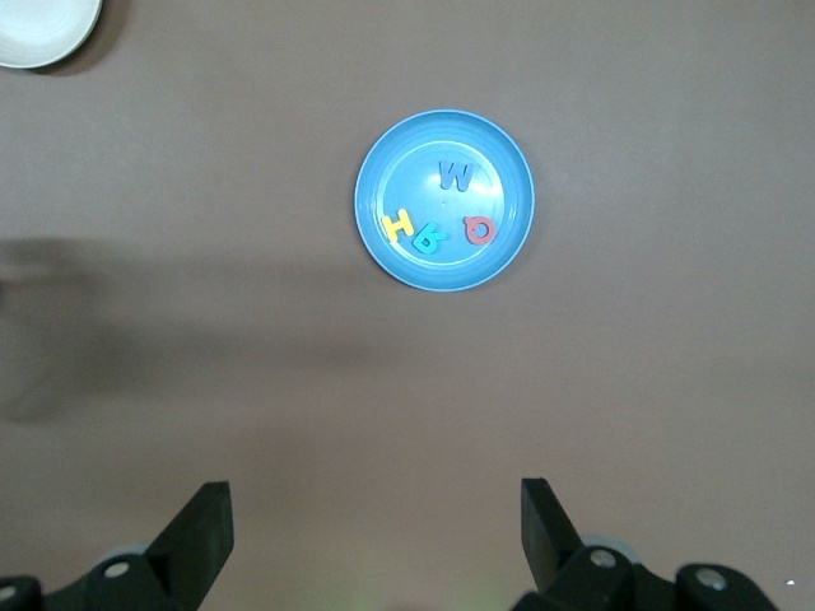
- Give your best guess for how wide the blue plate is.
a. 41.2 centimeters
b. 19.7 centimeters
c. 86.3 centimeters
d. 180.6 centimeters
- b
- Work out how far the blue plate is from the camera's viewpoint.
a. 55.9 centimeters
b. 29.1 centimeters
- a
